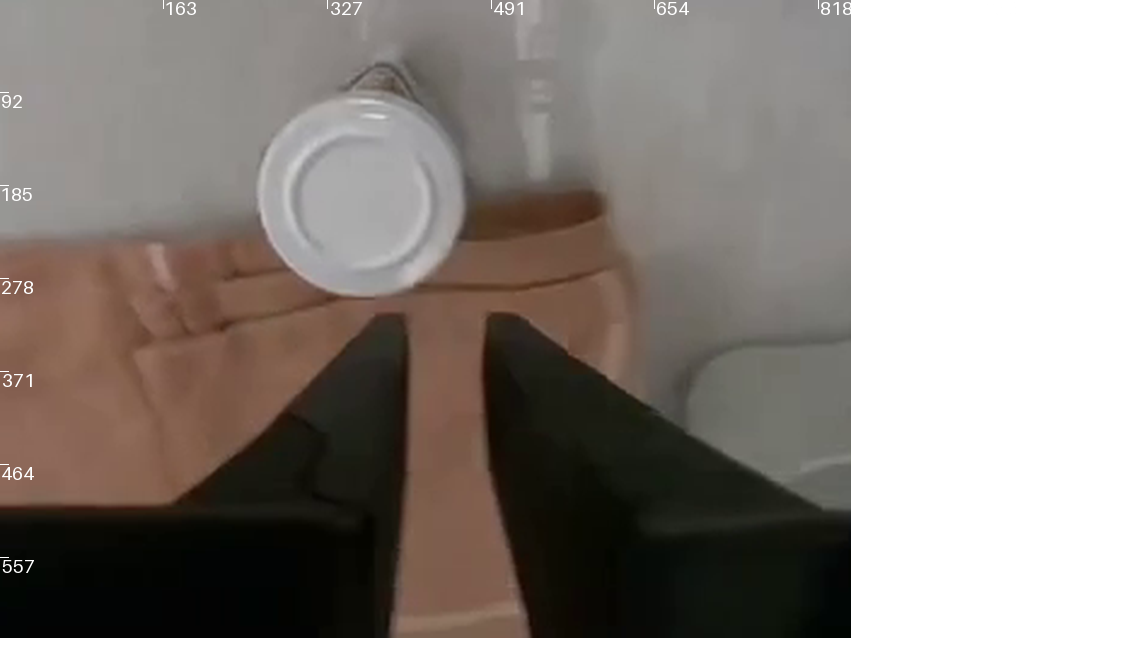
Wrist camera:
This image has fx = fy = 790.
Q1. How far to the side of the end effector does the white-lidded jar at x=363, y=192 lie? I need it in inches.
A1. Left by 0.5 in

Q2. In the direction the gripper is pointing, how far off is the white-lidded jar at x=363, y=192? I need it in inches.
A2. 2.4 in

